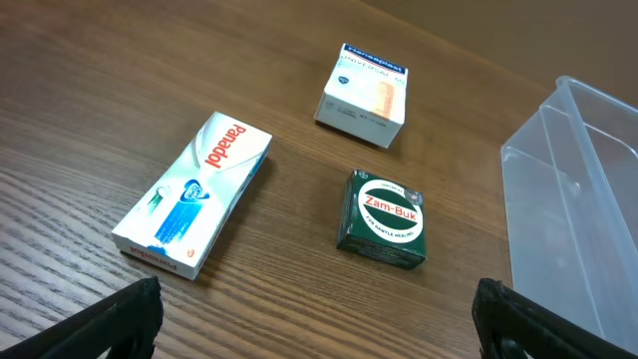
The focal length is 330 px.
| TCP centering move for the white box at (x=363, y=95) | 4.0 cm to the right, 1.1 cm up |
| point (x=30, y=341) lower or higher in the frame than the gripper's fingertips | lower |
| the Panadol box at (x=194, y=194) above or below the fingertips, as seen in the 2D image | above |
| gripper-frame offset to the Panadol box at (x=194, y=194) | 7.7 cm to the left, 2.4 cm down, 10.5 cm forward |
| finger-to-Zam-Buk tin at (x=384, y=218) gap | 15.1 cm |
